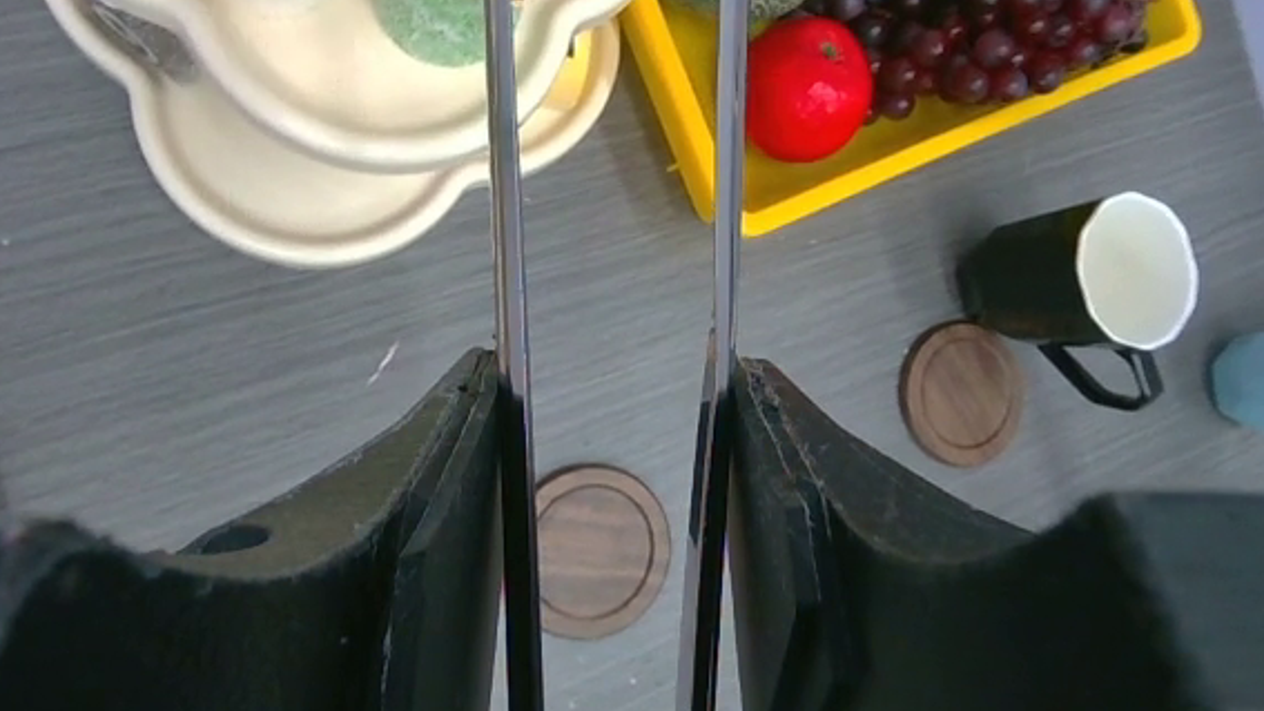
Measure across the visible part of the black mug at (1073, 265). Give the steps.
Physical span ~ 10.4 cm
Endpoints: (1012, 223), (1176, 336)
Apparent span = sqrt((1176 - 1012)**2 + (336 - 223)**2) = 199 px
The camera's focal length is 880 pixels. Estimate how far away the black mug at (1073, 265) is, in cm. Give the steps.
Distance = focal length * physical span / apparent span = 880 * 10.4 / 199 = 46.0 cm
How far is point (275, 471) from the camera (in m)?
0.419
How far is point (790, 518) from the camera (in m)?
0.082
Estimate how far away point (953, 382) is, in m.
0.542
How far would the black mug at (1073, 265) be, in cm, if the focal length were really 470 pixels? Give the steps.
Distance = focal length * physical span / apparent span = 470 * 10.4 / 199 = 24.6 cm
